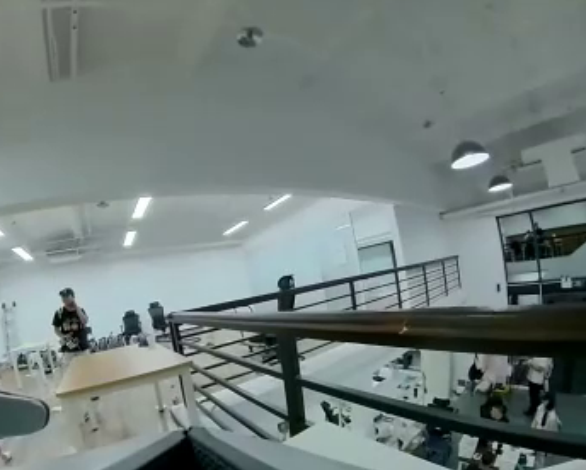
How far is the surface at [96, 312] from where the picture was taken?
around 4.71 meters
So how far away from us is the surface at [380, 218] in this picture?
around 6.21 meters
Depth reading at the surface at [19, 275]?
around 3.81 meters
If I'm looking through this camera, how far away is the surface at [247, 118]?
around 3.16 meters
Using depth, how far is the surface at [275, 164] from the surface at [130, 406]?
around 3.44 meters
In the actual world, the surface at [96, 312] is how far from the surface at [19, 275]?
around 2.26 meters
Find the depth of the surface at [84, 288].
around 4.70 meters
